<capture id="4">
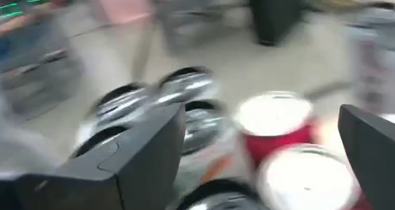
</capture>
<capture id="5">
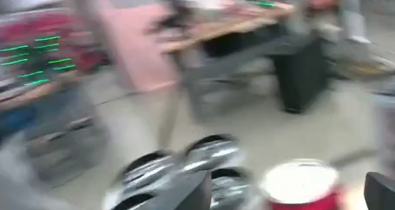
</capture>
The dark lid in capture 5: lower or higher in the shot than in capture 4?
Lower.
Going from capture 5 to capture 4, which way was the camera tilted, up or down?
Down.
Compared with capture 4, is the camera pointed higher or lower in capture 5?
Higher.
